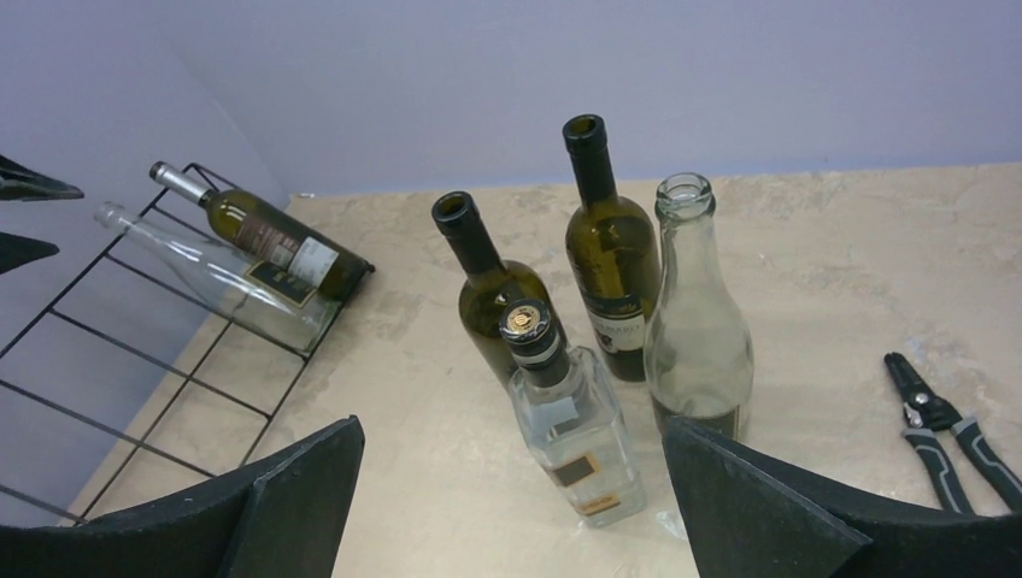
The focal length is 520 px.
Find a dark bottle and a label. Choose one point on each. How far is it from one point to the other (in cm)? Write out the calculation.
Dark bottle: pixel (250, 223), depth ~ 67.9 cm
Label: pixel (286, 285), depth ~ 66.4 cm
Gap across the image ~ 9.9 cm
Depth gap = 67.9 - 66.4 = 1.5 cm
Distance = sqrt(gap across the image**2 + depth gap**2) = sqrt(9.9**2 + 1.5**2) = 10.0 cm
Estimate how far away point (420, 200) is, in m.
0.87
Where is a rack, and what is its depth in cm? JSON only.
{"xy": [140, 442], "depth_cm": 69.7}
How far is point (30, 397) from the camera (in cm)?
66.8
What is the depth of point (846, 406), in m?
0.47
